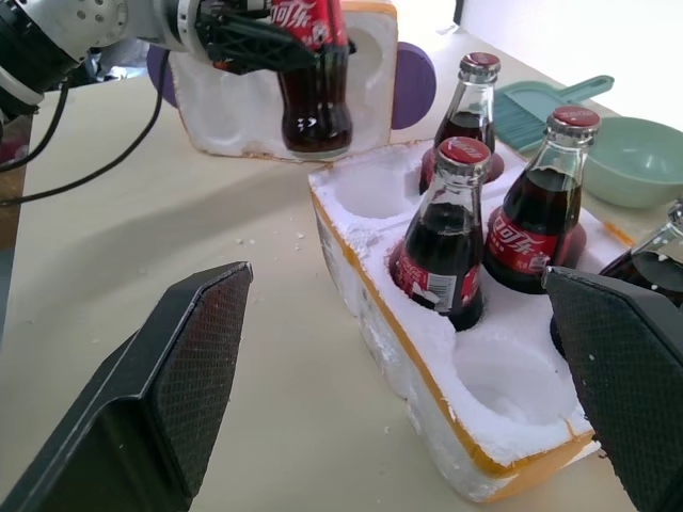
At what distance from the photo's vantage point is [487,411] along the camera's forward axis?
210 mm

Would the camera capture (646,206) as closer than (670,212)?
No

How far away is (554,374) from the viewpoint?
0.811ft

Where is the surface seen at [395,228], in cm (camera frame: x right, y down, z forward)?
(4.3, -2.0, 31.0)

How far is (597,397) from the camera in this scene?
81mm

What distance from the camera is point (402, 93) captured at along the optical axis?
0.503 m

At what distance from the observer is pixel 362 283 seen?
11.64 inches

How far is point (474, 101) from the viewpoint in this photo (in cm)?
31.5

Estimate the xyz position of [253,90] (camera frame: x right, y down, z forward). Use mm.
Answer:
(-93, -186, 468)

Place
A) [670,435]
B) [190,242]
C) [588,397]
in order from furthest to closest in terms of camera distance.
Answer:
[190,242] → [588,397] → [670,435]

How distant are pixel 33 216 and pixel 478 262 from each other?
483 millimetres

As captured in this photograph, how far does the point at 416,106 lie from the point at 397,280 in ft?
1.065

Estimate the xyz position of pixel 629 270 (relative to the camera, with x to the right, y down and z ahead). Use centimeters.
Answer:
(15.6, 0.8, 22.2)

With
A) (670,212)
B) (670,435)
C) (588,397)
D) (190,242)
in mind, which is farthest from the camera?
(190,242)

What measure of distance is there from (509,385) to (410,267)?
3.54 inches

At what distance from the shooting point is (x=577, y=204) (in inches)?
10.39

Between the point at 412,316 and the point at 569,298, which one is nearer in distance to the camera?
the point at 569,298

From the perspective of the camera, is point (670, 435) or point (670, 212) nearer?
point (670, 435)

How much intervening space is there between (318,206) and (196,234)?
17.2 cm

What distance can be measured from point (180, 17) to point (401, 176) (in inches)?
8.16

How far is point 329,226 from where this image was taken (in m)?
0.325

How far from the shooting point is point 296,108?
1.089ft
